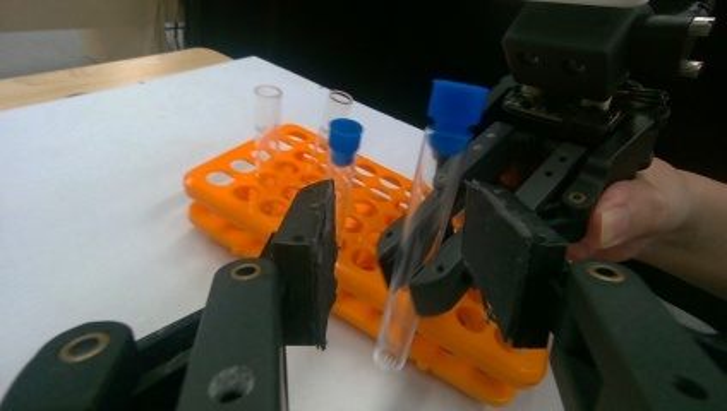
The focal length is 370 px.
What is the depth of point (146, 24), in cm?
158.2
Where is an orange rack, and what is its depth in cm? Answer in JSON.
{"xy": [240, 197], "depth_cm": 25.0}
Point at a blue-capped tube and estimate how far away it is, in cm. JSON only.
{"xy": [458, 98], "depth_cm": 10.7}
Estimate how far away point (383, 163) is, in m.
0.41
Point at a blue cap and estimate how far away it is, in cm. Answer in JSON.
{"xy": [343, 132], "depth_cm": 17.2}
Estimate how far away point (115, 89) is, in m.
0.40
